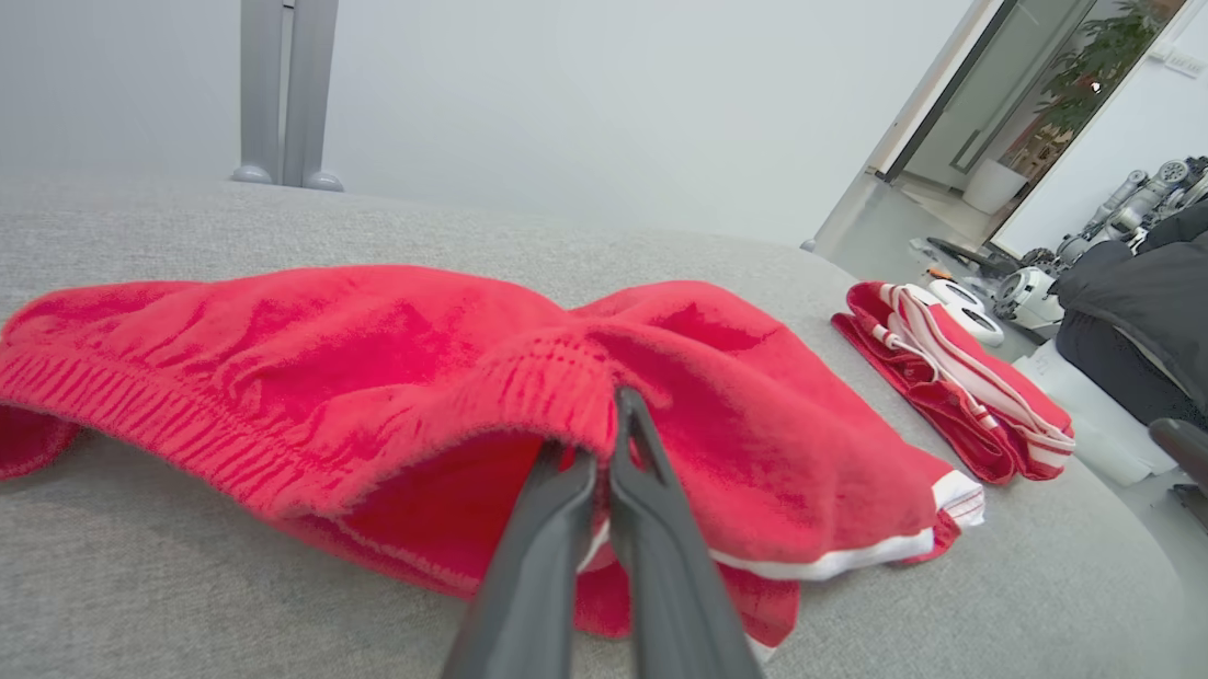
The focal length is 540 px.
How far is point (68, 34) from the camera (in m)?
0.41
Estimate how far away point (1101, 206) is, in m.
2.82
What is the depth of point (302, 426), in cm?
13.7
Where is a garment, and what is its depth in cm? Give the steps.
Location: (1005, 428)
Endpoints: (848, 291), (1056, 476)
Size in the image = √((1056 - 848)² + (476 - 291)²) = 278 px
Real size ≈ 18.1 cm
Distance from the camera = focal length × real size / size in the image = 540 × 18.1 / 278 = 35.2 cm
